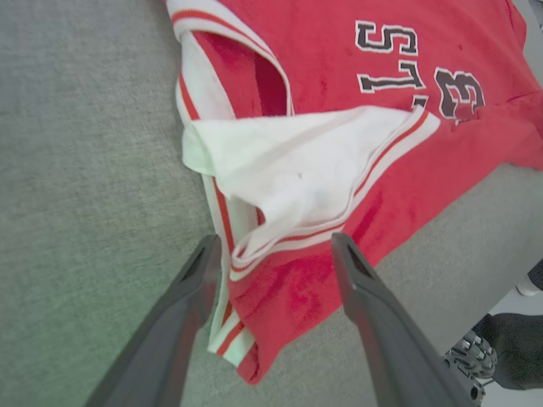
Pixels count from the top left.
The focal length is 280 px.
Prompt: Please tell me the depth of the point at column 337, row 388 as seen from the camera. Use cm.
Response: About 15.7 centimetres from the camera.

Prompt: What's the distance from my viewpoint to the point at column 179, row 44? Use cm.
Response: 13.0 centimetres or so.

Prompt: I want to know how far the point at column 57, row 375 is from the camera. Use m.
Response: It's about 0.102 metres away.

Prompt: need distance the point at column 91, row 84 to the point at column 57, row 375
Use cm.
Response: About 11.4 centimetres.

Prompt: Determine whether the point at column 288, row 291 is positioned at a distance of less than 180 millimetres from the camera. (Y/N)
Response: Y

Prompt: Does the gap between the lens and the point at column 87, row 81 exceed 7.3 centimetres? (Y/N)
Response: Y

